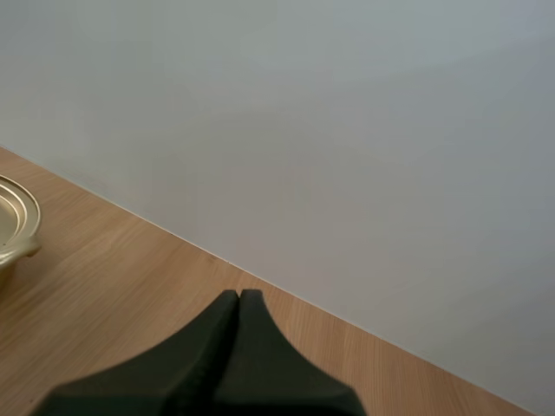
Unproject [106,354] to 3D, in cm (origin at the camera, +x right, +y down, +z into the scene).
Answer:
(-16.3, 13.5, 31.3)

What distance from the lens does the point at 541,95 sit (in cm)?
31.4

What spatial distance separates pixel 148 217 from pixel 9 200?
0.581 ft

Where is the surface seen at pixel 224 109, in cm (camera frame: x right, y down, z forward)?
(-6.5, -12.0, 39.4)

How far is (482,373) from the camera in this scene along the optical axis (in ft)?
1.542

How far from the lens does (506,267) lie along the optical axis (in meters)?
0.394

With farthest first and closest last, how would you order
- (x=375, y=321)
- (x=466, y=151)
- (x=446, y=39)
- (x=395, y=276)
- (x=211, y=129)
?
(x=375, y=321) > (x=395, y=276) > (x=211, y=129) > (x=466, y=151) > (x=446, y=39)

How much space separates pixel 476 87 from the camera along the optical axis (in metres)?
0.323

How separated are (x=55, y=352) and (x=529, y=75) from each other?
50.1cm

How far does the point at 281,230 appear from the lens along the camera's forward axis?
0.446 m

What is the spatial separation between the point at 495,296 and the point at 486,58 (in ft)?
0.919

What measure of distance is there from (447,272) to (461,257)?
2.6 centimetres

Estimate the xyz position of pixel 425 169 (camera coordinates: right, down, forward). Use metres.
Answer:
(0.160, -0.046, 0.368)

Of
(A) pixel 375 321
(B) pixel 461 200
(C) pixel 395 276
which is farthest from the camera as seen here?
(A) pixel 375 321

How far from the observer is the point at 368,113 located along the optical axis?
356 mm

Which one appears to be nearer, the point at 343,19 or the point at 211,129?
the point at 343,19

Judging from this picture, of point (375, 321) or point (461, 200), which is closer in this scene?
point (461, 200)

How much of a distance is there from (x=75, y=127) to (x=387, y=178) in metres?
0.417

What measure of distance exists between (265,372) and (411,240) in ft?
1.258

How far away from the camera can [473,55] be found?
31.2 cm

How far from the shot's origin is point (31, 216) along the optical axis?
322mm

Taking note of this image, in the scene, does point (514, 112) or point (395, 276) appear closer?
point (514, 112)

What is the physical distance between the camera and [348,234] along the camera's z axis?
0.425 m
